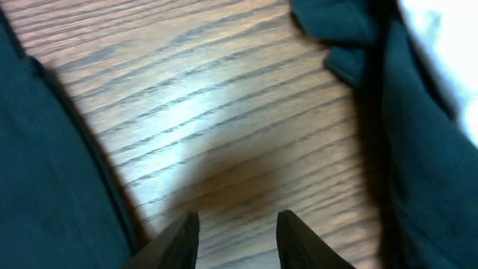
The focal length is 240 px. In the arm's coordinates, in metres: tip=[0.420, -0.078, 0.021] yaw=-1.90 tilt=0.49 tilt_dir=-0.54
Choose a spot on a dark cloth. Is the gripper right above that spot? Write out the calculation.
Dark cloth: pixel (67, 228)
Going straight down, the gripper lands at: (230, 204)
Error right in the picture ~ -0.079 m
Error up in the picture ~ -0.011 m
Picture right, in the arm's axes = (cos(yaw), sin(yaw)) = (cos(-1.90), sin(-1.90)) = (-0.323, -0.946)
Picture up, in the arm's axes = (-sin(yaw), cos(yaw)) = (0.946, -0.323)
Move = error right * picture right + error up * picture up = -0.079 * (-0.323, -0.946) + (-0.011) * (0.946, -0.323) = (0.015, 0.078) m
Target = tip + move = (0.420, -0.078) + (0.015, 0.078) = (0.435, 0.000) m
Length of the move = sqrt(0.015**2 + 0.078**2) = 0.079 m
Lined up (within 0.02 m)? 0.079 >= 0.02, so no
